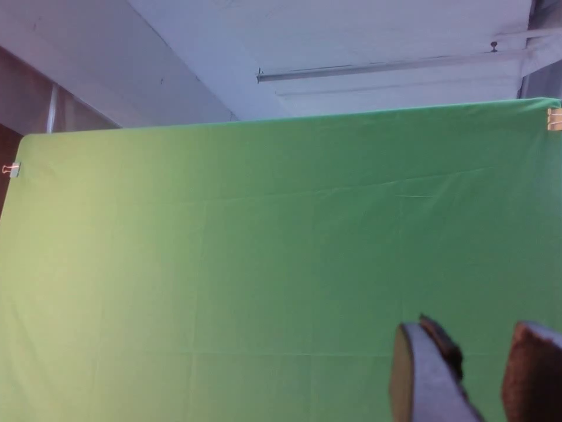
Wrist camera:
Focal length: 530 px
The distance between the camera and the point at (457,278) comes out to 55.1 centimetres.
The camera depth at the point at (410,354) is 9.7 centimetres.
Between the point at (301,306) and the point at (434,19), the one lying at greater depth is the point at (434,19).
Measured in 3D, the distance from the point at (434,19) to the point at (457,278) is 180.1 centimetres.
The point at (211,321) lies at roughly 62.2 centimetres from the camera.
Of the point at (302,366) and the point at (343,46), the one nearer the lens is the point at (302,366).
